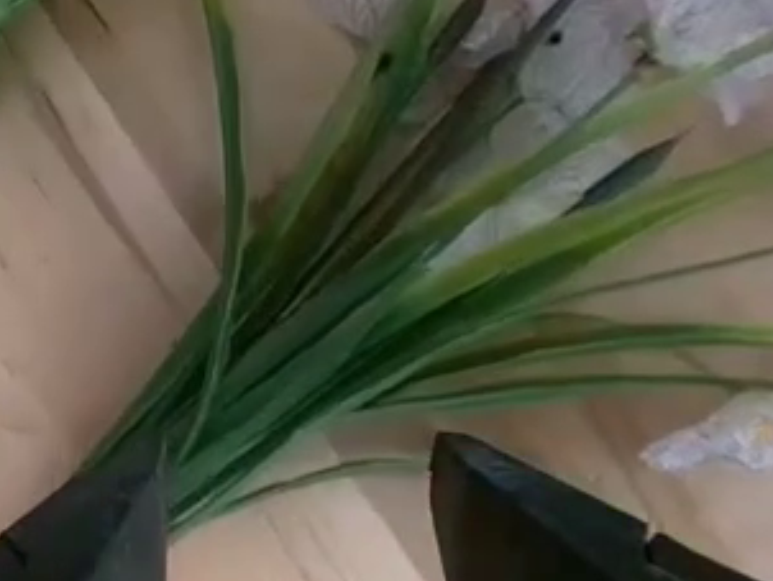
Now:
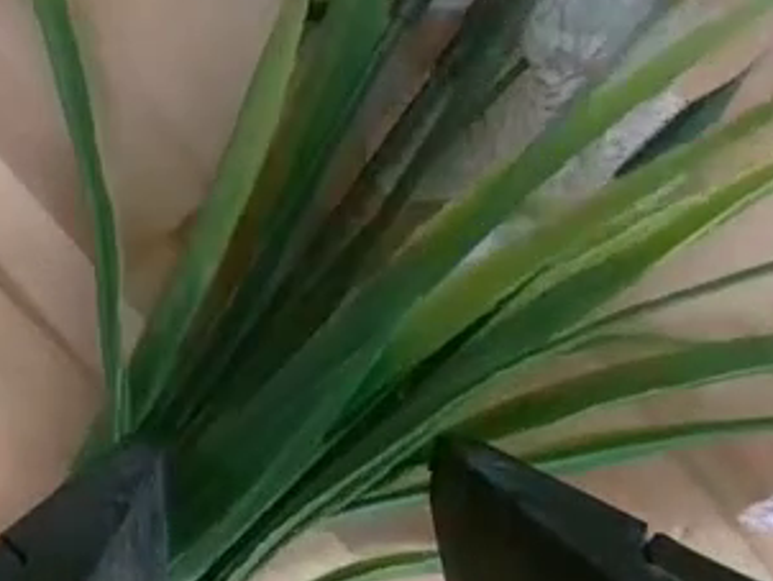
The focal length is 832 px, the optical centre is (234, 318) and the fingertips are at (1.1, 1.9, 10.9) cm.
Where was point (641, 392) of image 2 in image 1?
[565, 349]
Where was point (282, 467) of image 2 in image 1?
[300, 387]
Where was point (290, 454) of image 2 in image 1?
[308, 378]
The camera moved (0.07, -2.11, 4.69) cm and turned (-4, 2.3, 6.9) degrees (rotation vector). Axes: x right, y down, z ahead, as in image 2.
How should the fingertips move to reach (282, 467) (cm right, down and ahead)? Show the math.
Match in image 1: (300, 387)
Lens distortion: small
Without the rotation = (300, 387) rotated by (4, -2.3, -6.9) degrees = (271, 322)
Disparity in y = 322 − 467 = -145 px
Pixels from centre = 322 − 318 = 4 px
Depth = (focal length × move down − pixels from centre × move ahead) / disparity = (832 × (-2.11) − 4 × 4.69) / (-145) = (-1755.52 − 18.76) / (-145) = -1774.28 / (-145) = 12.2 cm
Right of the camera = (x − centre x) × depth / focal length = (282 − 234) × 12.2 / 832 = 0.7 cm
Down from the camera = (y − centre y) × depth / focal length = (467 − 318) × 12.2 / 832 = 2.2 cm
From the fingertips = (right, down, depth) − fingertips = (0.7, 2.2, 12.2) − (1.1, 1.9, 10.9) = (-0.4, 0.3, 1.3) cm
Would closing now pinch that exact spot? maybe
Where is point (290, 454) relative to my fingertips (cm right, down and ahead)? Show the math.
Match in image 1: (308, 378)
Lens distortion: small
Without the rotation = (308, 378) rotated by (4, -2.3, -6.9) degrees = (278, 313)
Disparity in y = 313 − 454 = -141 px
Pixels from centre = 313 − 318 = -5 px
Depth = (focal length × move down − pixels from centre × move ahead) / disparity = (832 × (-2.11) − (-5) × 4.69) / (-141) = (-1755.52 − (-23.45)) / (-141) = -1732.07 / (-141) = 12.3 cm
Right of the camera = (x − centre x) × depth / focal length = (290 − 234) × 12.3 / 832 = 0.8 cm
Down from the camera = (y − centre y) × depth / focal length = (454 − 318) × 12.3 / 832 = 2.0 cm
From the fingertips = (right, down, depth) − fingertips = (0.8, 2.0, 12.3) − (1.1, 1.9, 10.9) = (-0.3, 0.1, 1.4) cm
Would closing now pinch that exact spot? maybe
